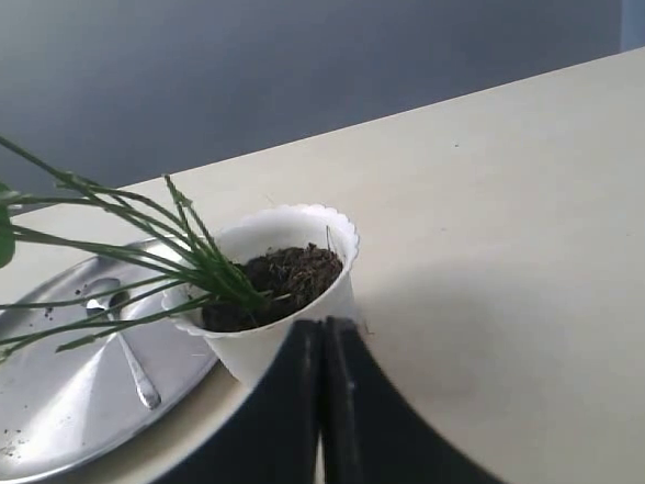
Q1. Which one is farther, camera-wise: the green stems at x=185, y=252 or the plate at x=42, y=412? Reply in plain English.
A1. Seen from the camera, of the green stems at x=185, y=252 and the plate at x=42, y=412 the further one is the plate.

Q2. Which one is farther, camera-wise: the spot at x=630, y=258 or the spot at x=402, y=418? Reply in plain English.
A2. Seen from the camera, of the spot at x=630, y=258 and the spot at x=402, y=418 the further one is the spot at x=630, y=258.

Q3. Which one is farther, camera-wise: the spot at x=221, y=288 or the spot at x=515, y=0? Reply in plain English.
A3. Seen from the camera, of the spot at x=221, y=288 and the spot at x=515, y=0 the further one is the spot at x=515, y=0.

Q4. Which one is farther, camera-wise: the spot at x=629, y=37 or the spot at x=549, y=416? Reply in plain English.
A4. Seen from the camera, of the spot at x=629, y=37 and the spot at x=549, y=416 the further one is the spot at x=629, y=37.

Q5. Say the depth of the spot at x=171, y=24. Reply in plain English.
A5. The distance between the lens and the spot at x=171, y=24 is 87.6 cm.

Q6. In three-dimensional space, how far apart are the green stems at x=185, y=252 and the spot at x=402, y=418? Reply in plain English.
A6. Straight-line distance, the green stems at x=185, y=252 to the spot at x=402, y=418: 25.5 cm.

